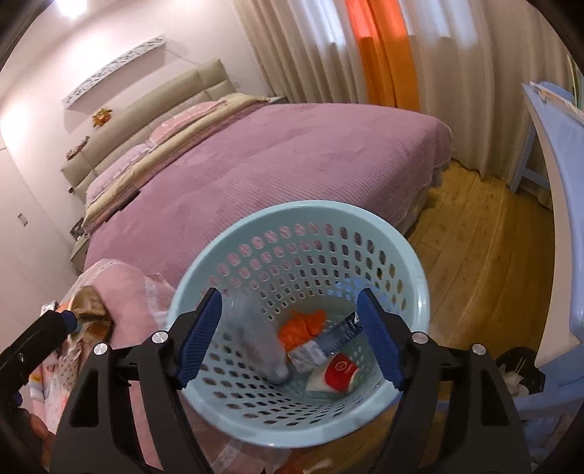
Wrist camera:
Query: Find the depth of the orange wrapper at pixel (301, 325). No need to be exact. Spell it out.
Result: Thirty-seven centimetres.
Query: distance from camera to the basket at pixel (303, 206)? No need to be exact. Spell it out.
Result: Twenty-eight centimetres.
